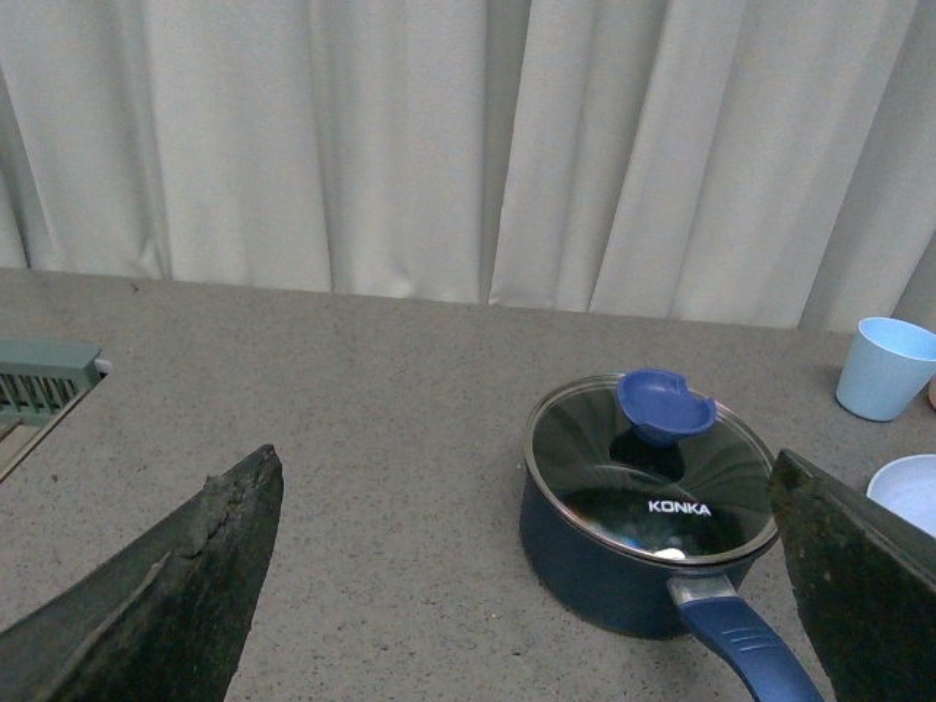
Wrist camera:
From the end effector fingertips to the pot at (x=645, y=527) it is 25.7 cm.
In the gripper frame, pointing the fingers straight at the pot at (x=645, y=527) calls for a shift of 9.1 cm to the right and 17.9 cm down.
